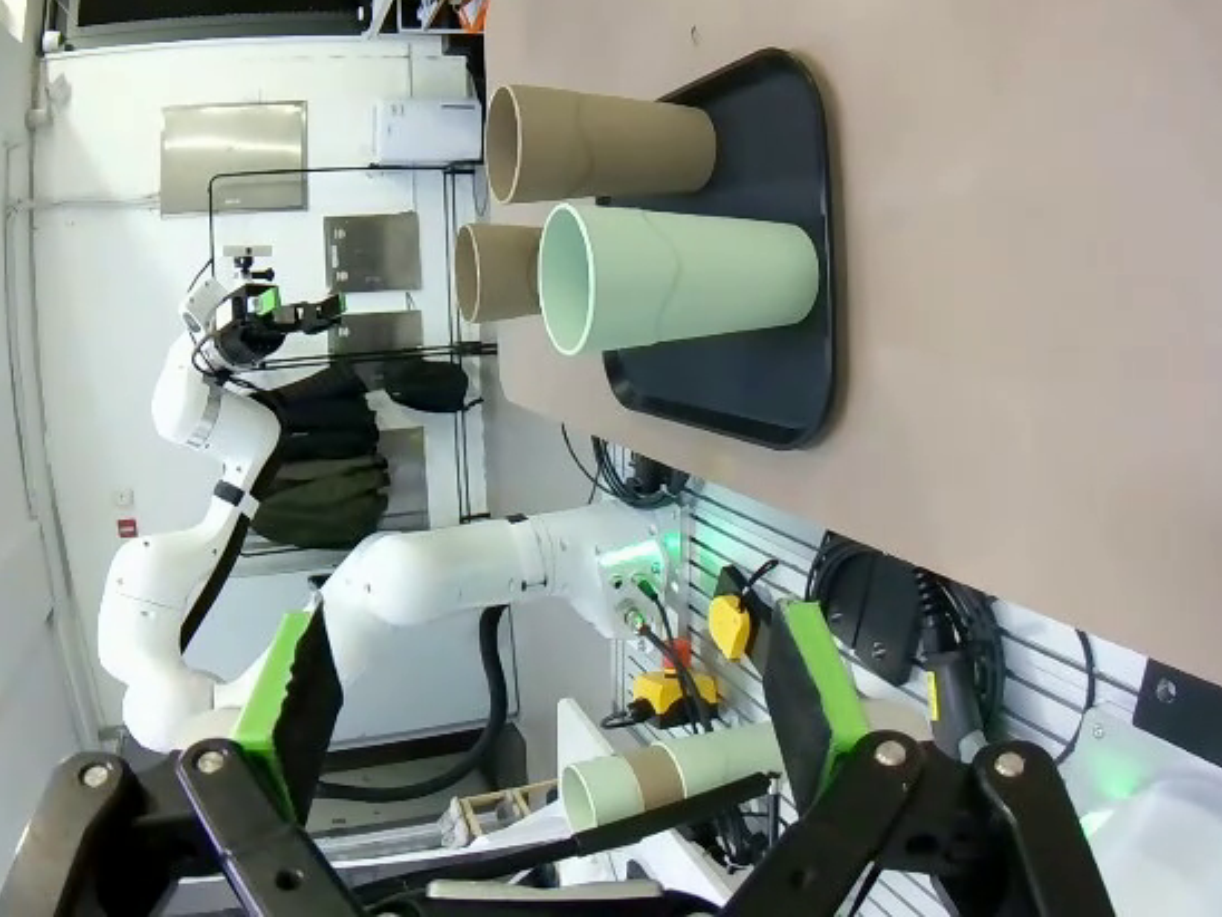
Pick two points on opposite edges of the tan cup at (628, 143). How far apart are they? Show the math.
Real size ≈ 17.1 cm
Endpoints: (485, 143), (714, 143)
Size in pixels = 714 - 485 = 229 px
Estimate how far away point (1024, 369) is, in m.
0.335
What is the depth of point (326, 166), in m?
4.146
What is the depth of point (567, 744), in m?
1.275
